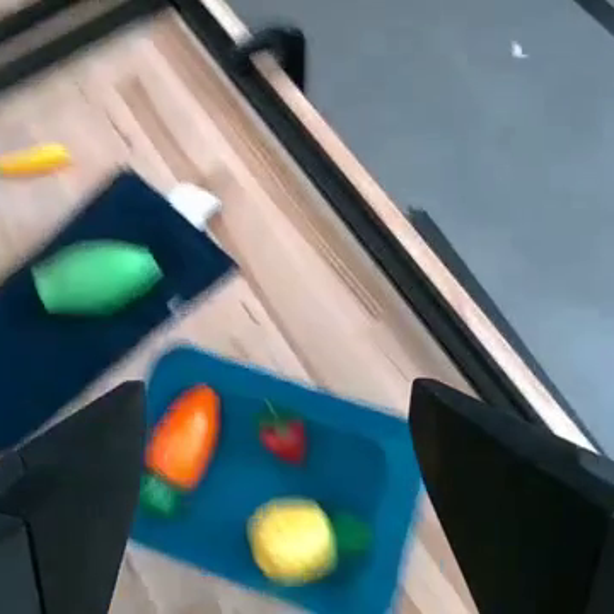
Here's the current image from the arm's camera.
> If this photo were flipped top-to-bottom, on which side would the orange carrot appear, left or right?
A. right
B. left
B
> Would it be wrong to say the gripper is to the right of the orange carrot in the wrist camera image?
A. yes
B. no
B
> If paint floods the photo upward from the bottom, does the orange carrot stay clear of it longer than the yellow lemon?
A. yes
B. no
A
